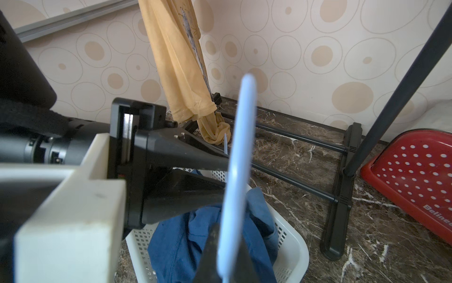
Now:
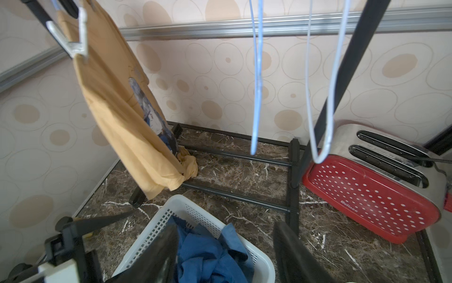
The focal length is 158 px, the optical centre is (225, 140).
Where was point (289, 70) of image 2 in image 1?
[369, 20]
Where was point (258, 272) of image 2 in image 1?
[282, 257]
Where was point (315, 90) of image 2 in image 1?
[404, 51]
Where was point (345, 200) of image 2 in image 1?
[434, 205]
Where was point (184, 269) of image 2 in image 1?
[197, 215]
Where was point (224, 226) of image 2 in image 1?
[250, 188]
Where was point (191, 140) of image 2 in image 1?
[229, 111]
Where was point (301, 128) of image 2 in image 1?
[368, 111]
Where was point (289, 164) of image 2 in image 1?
[344, 149]
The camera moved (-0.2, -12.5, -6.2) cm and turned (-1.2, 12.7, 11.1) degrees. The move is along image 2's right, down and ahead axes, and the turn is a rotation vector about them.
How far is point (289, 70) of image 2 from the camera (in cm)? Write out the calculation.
Match in image 1: (369, 20)
Lens distortion: small, but non-square pixels can throw off triangulation
Depth ≈ 49.0 cm
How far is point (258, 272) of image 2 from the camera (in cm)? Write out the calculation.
Match in image 1: (282, 257)
Lens distortion: small, but non-square pixels can throw off triangulation
Depth ≈ 40.8 cm
